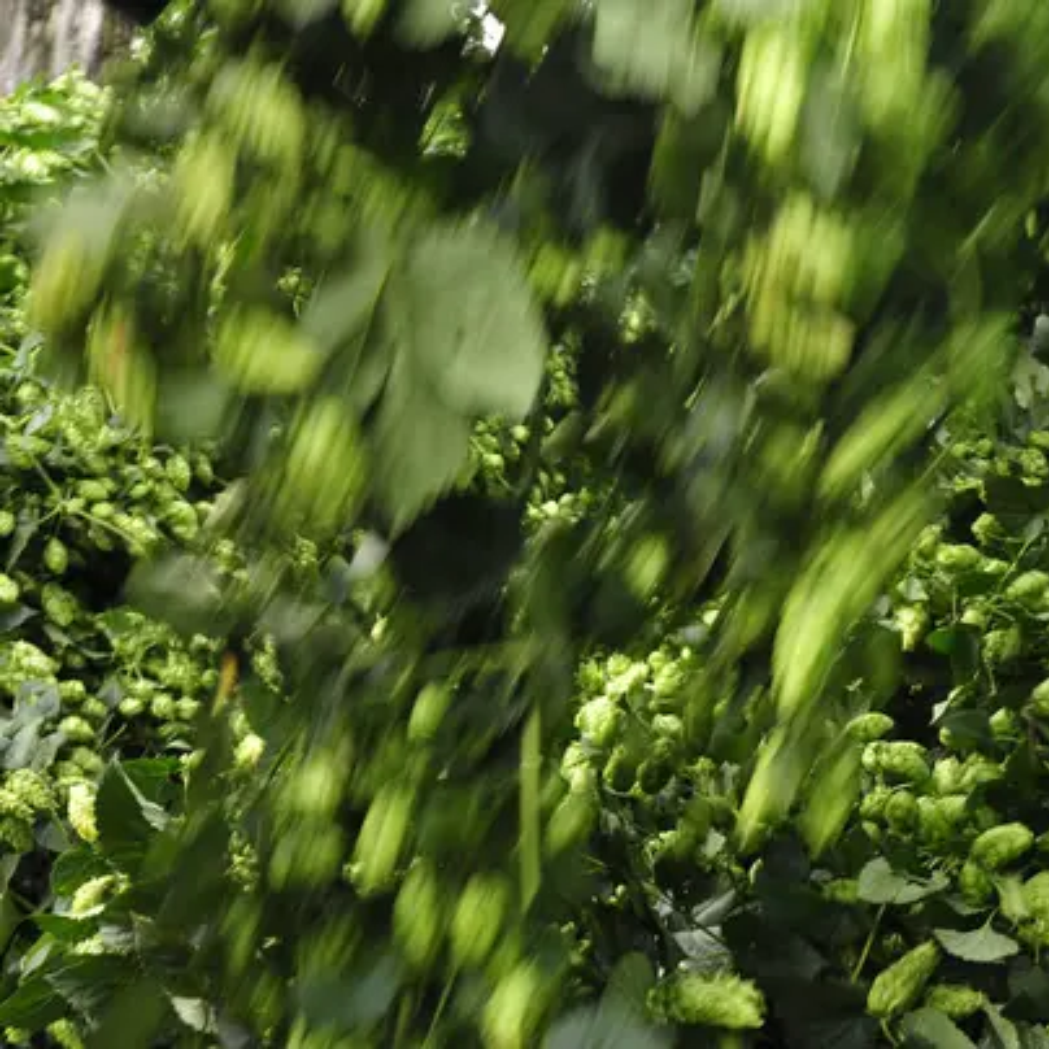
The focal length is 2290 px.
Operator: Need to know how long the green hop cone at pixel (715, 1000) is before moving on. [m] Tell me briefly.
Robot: Estimated 0.039 metres.
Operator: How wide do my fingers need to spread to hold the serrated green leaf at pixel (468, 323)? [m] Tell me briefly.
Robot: Approximately 0.054 metres.
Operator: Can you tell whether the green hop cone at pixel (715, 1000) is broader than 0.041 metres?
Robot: no
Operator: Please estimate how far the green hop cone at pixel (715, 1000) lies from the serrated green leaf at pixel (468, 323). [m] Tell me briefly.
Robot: Estimated: 0.361 metres.
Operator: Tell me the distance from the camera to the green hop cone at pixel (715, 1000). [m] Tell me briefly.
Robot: 0.898 metres.
